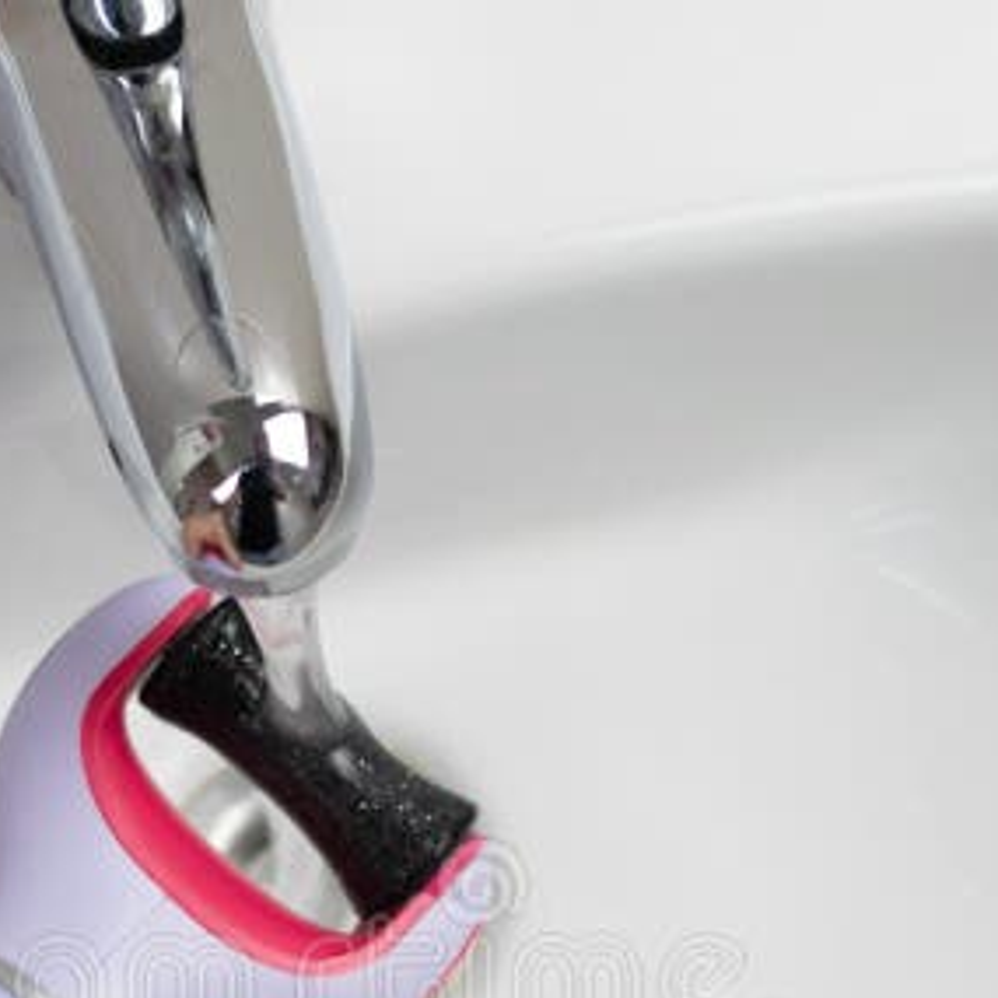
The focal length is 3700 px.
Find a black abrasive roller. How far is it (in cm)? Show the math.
Pixel: (309, 765)
Edge pixels: (173, 642), (435, 873)
Size in pixels = √((435 − 173)² + (873 − 642)²) = 349 px
Physical size ≈ 4.3 cm
Distance from the camera = focal length × physical size / size in pixels = 3700 × 4.3 / 349 = 45.6 cm
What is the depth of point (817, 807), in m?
0.474
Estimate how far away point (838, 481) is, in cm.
49.6
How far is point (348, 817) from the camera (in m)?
0.451
